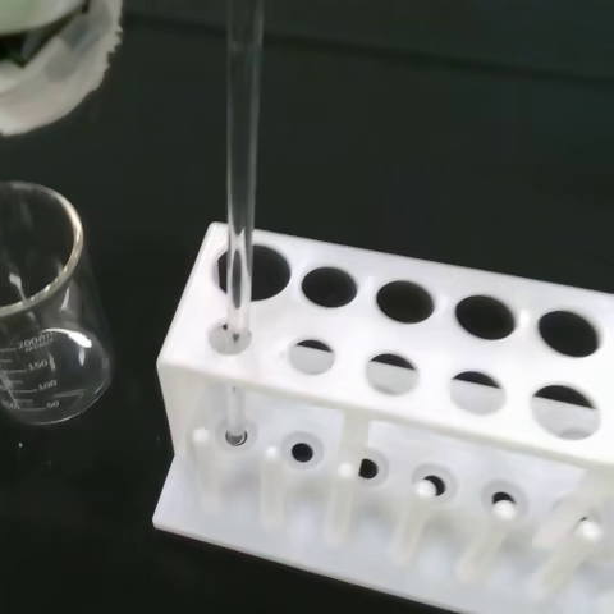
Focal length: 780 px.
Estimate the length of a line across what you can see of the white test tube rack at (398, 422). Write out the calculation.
Real size ~ 13.2 cm
Edge pixels: (367, 587), (426, 261)
Apparent size = sqrt((426 - 367)**2 + (587 - 261)**2) = 331 px
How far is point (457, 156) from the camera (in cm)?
45.1
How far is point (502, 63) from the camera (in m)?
0.495
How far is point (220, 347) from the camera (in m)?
0.285
